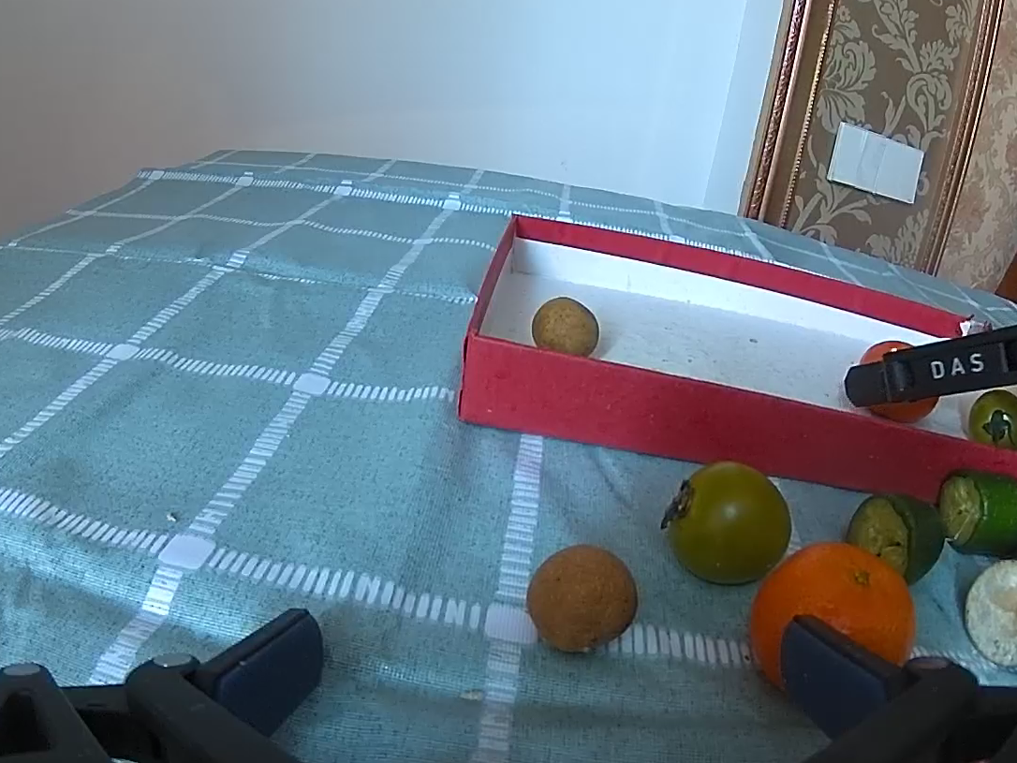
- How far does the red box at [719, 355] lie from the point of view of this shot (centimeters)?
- about 34.3 centimeters
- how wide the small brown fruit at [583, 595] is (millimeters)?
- about 26 millimeters
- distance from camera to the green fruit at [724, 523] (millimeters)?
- about 187 millimeters
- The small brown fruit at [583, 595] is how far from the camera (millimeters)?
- about 161 millimeters
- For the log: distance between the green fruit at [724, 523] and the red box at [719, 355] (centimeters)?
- about 17.4 centimeters
